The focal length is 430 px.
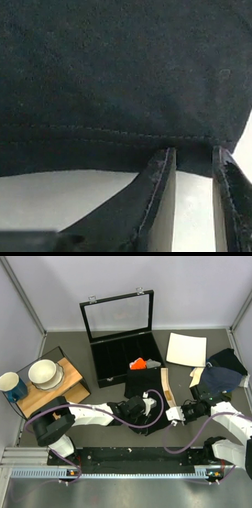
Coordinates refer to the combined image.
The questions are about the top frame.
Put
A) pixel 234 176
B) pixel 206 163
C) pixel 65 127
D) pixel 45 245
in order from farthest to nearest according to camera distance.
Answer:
1. pixel 206 163
2. pixel 65 127
3. pixel 234 176
4. pixel 45 245

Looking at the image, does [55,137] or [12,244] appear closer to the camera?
[12,244]

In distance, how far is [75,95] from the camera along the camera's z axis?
0.127 metres

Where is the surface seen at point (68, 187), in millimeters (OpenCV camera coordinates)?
(-18, 20, 144)

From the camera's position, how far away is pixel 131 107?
0.135 metres

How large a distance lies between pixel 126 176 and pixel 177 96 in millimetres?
33

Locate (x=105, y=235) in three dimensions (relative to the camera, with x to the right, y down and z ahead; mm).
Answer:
(-3, 19, 78)

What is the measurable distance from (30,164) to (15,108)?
20 millimetres

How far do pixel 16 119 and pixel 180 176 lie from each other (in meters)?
0.063

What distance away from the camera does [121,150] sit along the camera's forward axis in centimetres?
14.1

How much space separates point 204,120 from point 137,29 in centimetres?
4.0

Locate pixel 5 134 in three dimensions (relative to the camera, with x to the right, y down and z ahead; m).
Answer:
(-0.034, 0.002, 0.129)

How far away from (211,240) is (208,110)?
6.1 centimetres

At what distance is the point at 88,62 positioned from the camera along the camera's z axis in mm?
127

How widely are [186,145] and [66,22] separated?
0.189 ft

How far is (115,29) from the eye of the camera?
126 mm

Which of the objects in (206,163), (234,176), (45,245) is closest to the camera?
(45,245)

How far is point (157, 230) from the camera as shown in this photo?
84 mm

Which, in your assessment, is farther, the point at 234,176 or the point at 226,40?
the point at 226,40

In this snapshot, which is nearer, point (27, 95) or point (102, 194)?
point (27, 95)

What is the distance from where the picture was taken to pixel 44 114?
0.421 ft

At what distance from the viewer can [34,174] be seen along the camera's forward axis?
0.455ft

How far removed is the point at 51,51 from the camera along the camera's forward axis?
4.83 inches
